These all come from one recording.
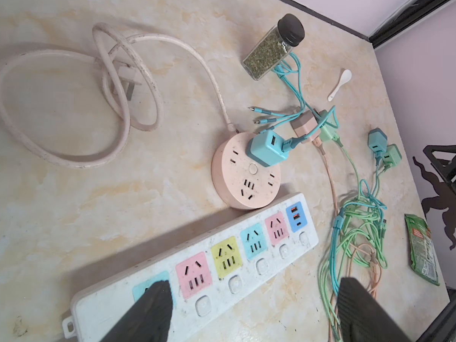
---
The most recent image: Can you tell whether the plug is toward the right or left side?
right
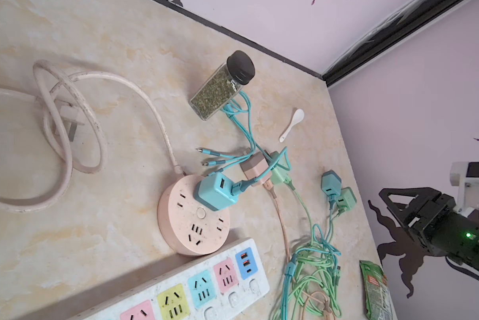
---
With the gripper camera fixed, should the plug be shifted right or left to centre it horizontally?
left
